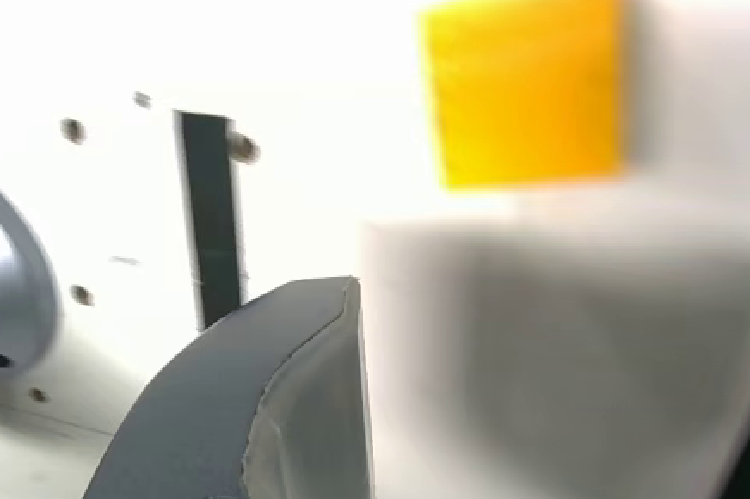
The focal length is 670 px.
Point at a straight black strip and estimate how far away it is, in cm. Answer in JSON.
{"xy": [205, 152], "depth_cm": 21.7}
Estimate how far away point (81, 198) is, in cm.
24.2
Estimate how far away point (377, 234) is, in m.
0.21
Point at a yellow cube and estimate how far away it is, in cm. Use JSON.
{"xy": [522, 57], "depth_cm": 14.2}
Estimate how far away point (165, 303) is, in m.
0.26
